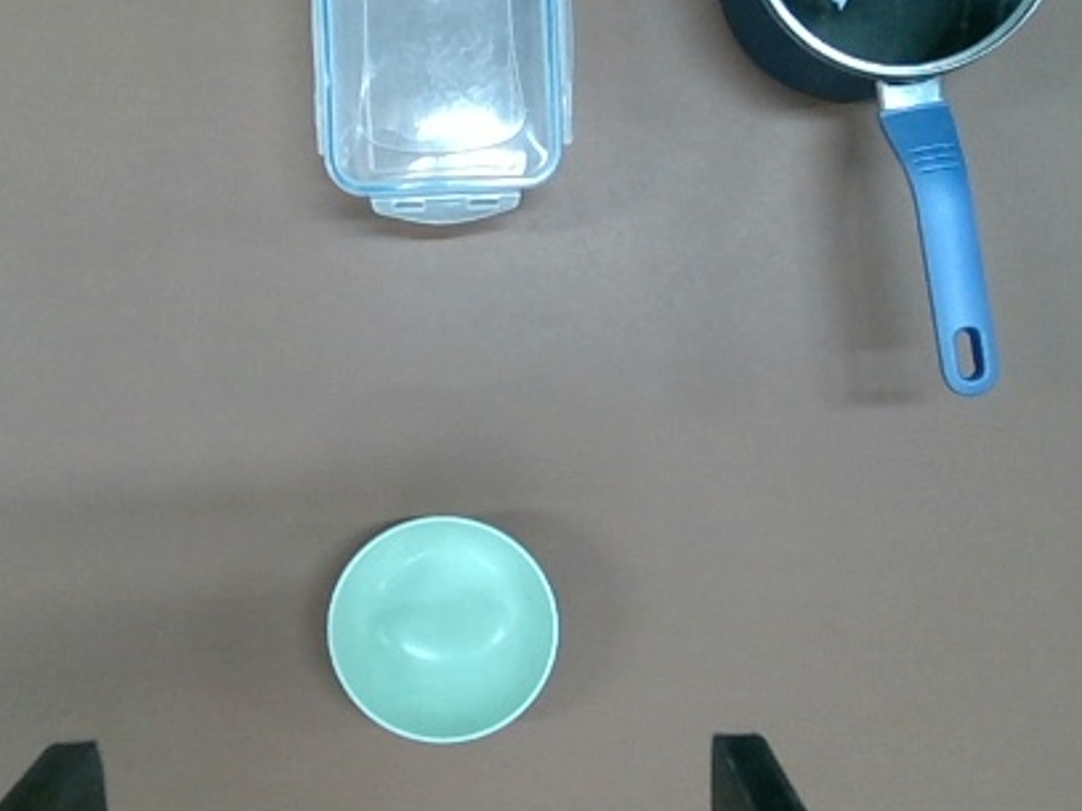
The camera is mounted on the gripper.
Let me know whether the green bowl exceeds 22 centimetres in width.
no
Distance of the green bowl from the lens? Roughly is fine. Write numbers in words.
sixty-four centimetres
